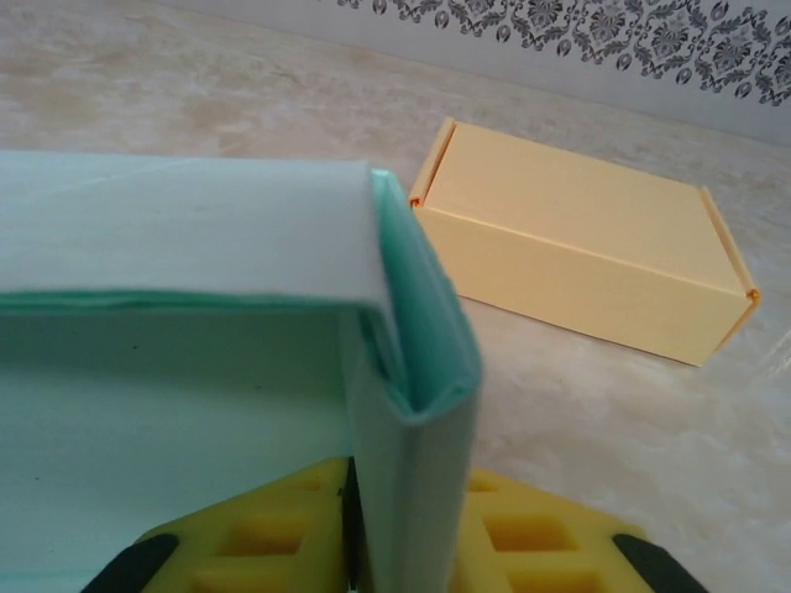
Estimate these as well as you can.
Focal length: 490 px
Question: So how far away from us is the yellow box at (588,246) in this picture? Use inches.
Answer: 8.0 inches

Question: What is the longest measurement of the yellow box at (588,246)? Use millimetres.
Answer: 151 millimetres

